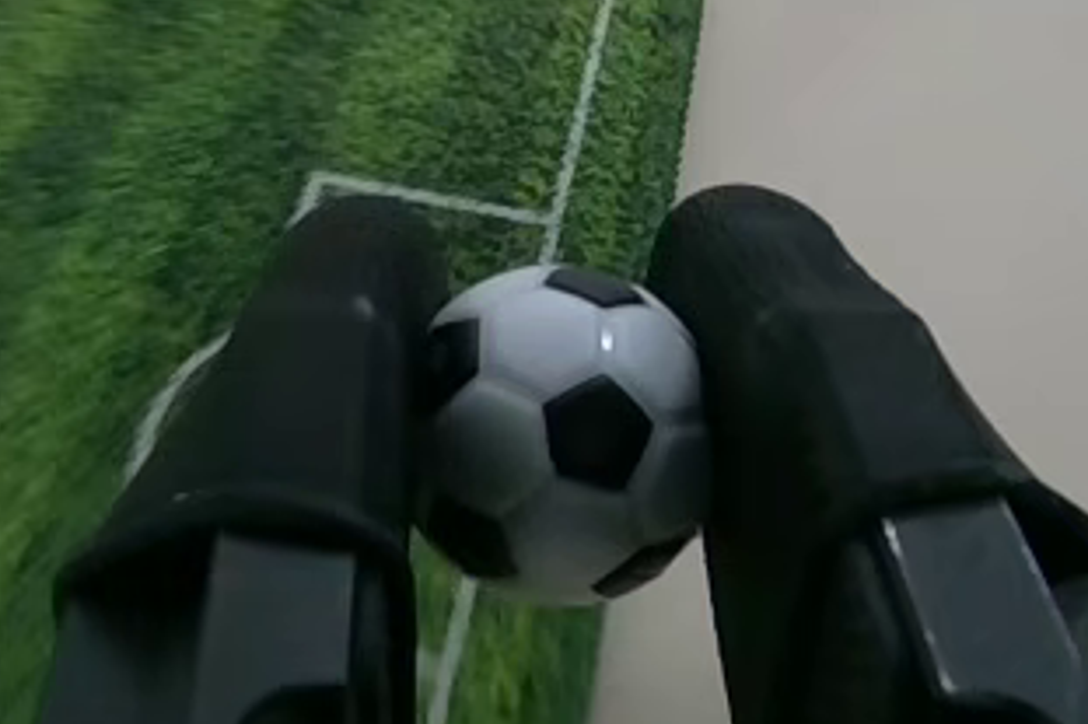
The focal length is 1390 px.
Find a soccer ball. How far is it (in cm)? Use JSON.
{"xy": [568, 470], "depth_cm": 8.2}
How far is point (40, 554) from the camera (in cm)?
12.5
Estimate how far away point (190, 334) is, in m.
0.14
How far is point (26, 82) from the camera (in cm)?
17.0
